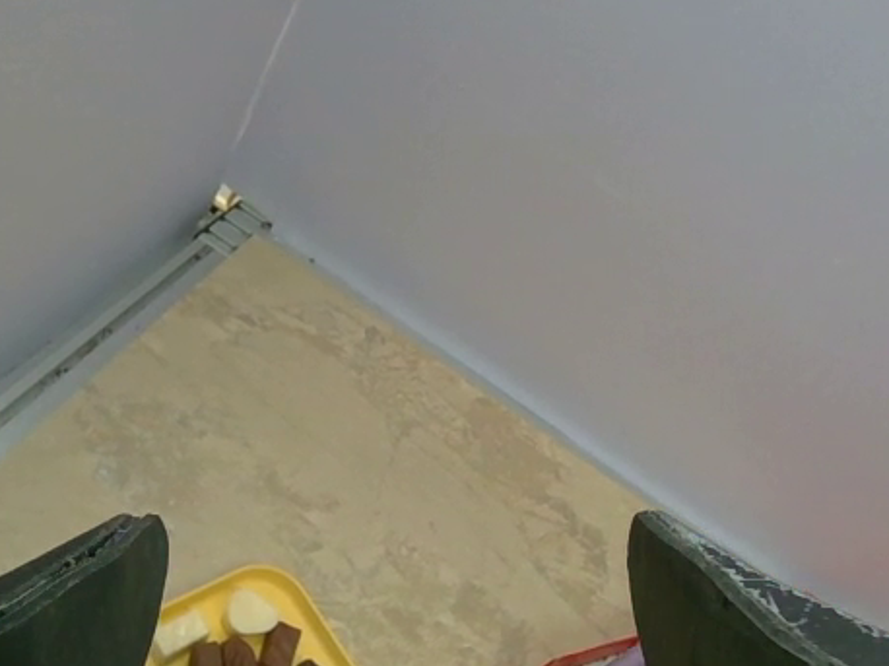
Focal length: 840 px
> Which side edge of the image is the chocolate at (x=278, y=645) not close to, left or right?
right
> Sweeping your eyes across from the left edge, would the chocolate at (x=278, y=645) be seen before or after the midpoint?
before
